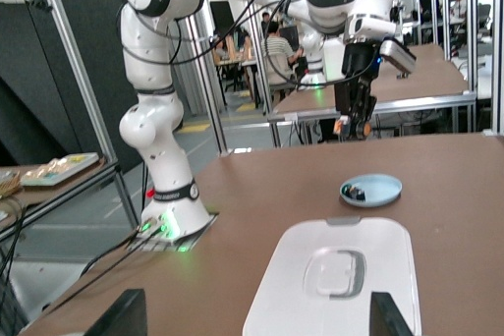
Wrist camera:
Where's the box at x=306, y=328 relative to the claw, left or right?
right
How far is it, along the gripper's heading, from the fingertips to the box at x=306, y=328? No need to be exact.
11 in
